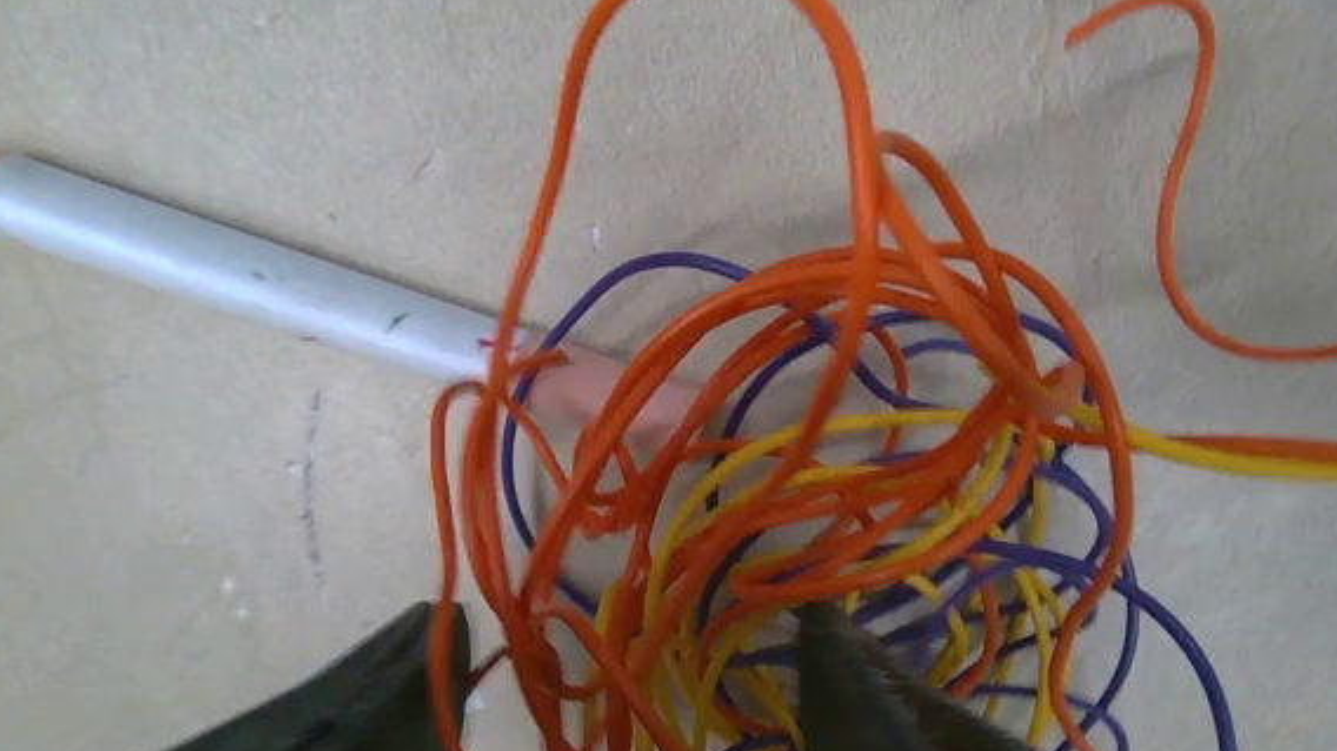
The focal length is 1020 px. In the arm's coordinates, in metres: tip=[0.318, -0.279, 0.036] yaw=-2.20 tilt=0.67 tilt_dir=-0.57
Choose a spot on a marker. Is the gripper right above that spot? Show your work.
Marker: pixel (83, 220)
Where the gripper would land: (632, 617)
Error right in the image ≈ -0.087 m
Error up in the image ≈ 0.058 m
Image right, in the arm's axes = (cos(yaw), sin(yaw)) = (cos(-2.20), sin(-2.20)) = (-0.589, -0.808)
Image up, in the arm's axes = (-sin(yaw), cos(yaw)) = (0.808, -0.589)
Move = error right * image right + error up * image up = -0.087 * (-0.589, -0.808) + 0.058 * (0.808, -0.589) = (0.098, 0.036) m
New position = tip + move = (0.318, -0.279) + (0.098, 0.036) = (0.416, -0.243) m
Distance to move = sqrt(0.098^2 + 0.036^2) = 0.104 m
Lined up (within 0.02 m)? 0.104 >= 0.02, so no
